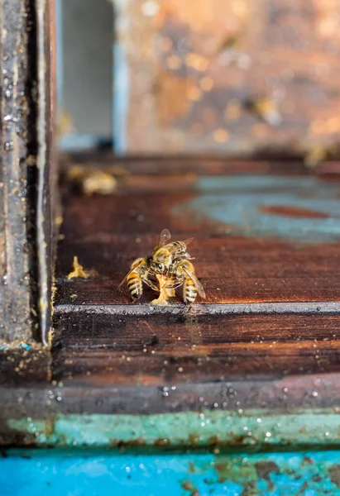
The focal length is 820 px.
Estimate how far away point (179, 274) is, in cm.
22.4
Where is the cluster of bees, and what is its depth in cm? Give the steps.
Location: (165, 272)
Edges: (125, 276), (193, 269)
Span in the image = √((193 − 125)² + (276 − 269)²) = 68 px
True span ≈ 1.9 cm
Distance from the camera = focal length × true span / span in the image = 820 × 1.9 / 68 = 22.9 cm
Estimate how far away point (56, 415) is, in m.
0.192
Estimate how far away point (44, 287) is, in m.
0.195
